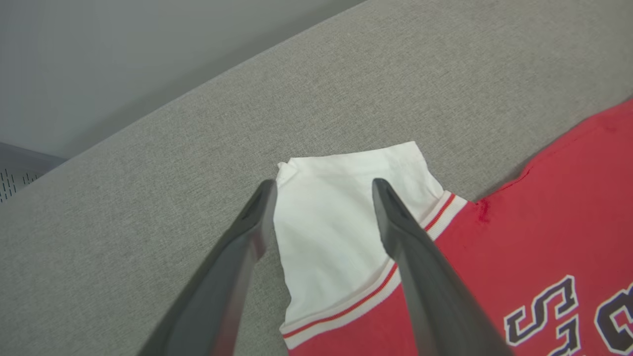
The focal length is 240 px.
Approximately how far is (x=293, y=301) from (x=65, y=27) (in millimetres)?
424

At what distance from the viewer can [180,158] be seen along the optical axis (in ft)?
0.694

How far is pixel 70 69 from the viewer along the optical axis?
33.7cm

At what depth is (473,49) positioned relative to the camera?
0.755 feet

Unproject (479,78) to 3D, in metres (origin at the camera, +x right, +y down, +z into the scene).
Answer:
(0.151, -0.084, 0.219)

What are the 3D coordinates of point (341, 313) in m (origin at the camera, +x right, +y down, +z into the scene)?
(0.018, 0.102, 0.169)

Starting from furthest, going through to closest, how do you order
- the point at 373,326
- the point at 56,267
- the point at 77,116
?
the point at 77,116, the point at 56,267, the point at 373,326

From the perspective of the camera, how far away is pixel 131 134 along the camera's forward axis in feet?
0.751

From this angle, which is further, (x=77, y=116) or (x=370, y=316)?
(x=77, y=116)

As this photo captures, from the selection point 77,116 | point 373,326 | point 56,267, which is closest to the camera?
point 373,326

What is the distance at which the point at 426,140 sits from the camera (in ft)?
0.667

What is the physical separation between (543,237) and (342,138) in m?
0.175

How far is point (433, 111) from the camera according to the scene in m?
0.210

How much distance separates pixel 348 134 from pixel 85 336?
0.264m

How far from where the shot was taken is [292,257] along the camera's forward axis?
0.593ft

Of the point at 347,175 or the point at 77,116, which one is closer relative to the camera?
the point at 347,175

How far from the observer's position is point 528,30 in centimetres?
23.5

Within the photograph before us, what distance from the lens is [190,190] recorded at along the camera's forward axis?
7.92 inches

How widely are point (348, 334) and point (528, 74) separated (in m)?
0.276

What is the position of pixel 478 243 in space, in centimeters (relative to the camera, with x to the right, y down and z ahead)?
(12.3, 5.6, 17.9)

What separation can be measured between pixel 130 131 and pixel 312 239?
205mm

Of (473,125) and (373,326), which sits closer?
(373,326)

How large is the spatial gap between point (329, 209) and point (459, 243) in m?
0.100
